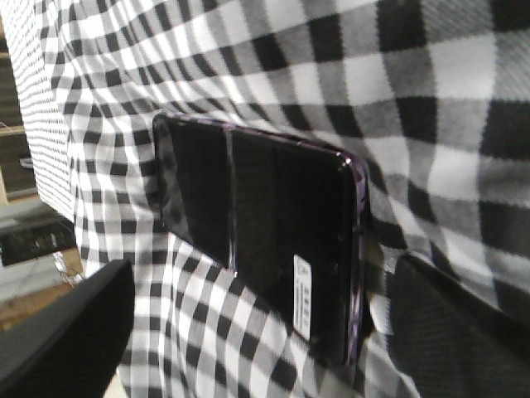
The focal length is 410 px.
> What is the forward (approach-axis) distance from the jaw tips to the phone?
4.2 cm
> Find the gripper displacement, left-right and up-down in the camera view, that aligns it with the phone.
0.2 cm to the right / 0.9 cm up
